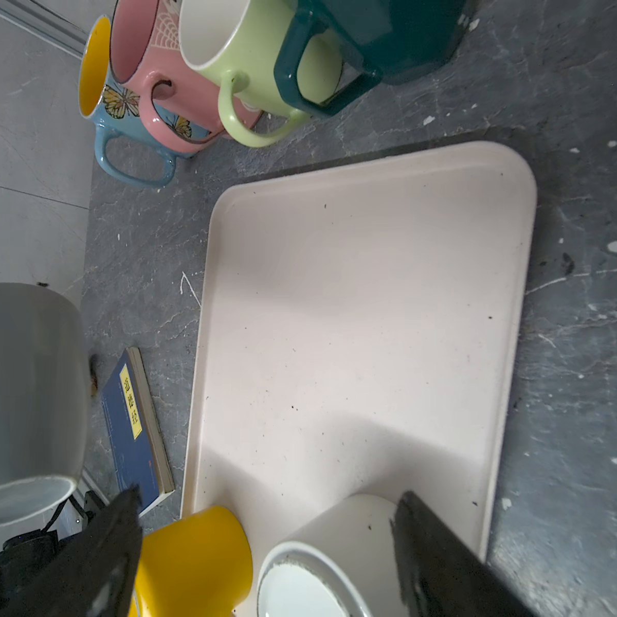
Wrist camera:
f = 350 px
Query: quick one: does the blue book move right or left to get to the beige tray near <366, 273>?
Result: right
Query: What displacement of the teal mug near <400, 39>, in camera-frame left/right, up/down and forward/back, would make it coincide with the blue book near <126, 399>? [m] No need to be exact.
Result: left 0.27 metres; down 0.25 metres; forward 0.29 metres
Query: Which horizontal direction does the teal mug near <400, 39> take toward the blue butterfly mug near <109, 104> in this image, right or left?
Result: left
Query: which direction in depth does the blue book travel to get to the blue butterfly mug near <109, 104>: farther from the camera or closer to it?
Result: closer
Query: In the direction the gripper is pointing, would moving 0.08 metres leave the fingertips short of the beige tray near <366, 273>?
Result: yes
